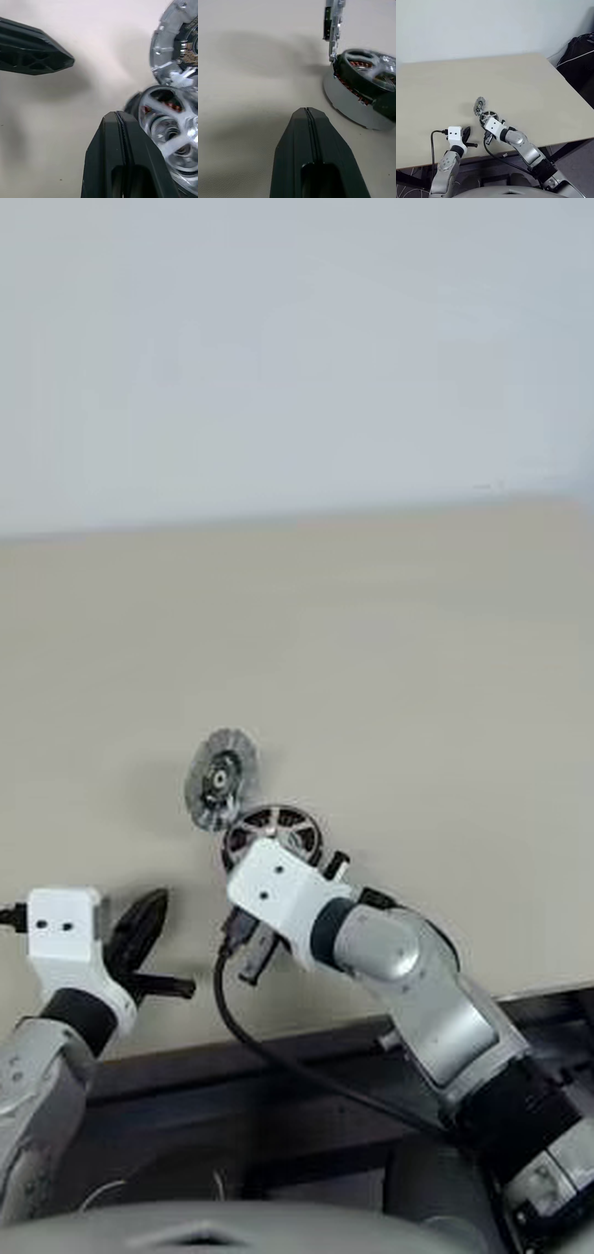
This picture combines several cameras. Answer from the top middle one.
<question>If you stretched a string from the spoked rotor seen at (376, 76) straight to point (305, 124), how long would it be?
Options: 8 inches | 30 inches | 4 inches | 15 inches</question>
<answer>4 inches</answer>
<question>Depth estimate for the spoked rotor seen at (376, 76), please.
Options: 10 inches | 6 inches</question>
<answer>6 inches</answer>
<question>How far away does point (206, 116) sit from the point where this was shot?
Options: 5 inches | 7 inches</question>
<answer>5 inches</answer>
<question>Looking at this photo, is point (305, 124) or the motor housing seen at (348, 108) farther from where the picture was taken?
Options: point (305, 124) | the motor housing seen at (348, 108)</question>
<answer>the motor housing seen at (348, 108)</answer>
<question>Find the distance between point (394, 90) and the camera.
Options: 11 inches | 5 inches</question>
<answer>5 inches</answer>
